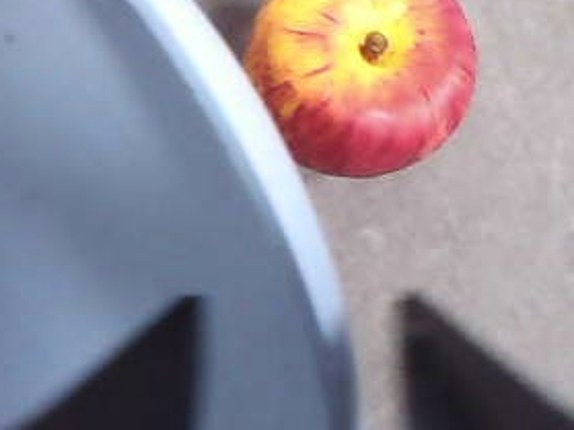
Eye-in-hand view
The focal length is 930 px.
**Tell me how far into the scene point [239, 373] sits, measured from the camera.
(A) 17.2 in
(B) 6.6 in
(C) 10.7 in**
(B)

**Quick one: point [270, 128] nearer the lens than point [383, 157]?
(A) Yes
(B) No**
(A)

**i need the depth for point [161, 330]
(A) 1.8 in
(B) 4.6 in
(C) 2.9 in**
(B)

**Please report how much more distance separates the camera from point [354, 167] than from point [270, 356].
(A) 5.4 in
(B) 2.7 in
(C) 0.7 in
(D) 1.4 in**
(A)

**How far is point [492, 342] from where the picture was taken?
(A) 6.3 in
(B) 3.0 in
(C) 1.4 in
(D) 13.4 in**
(D)

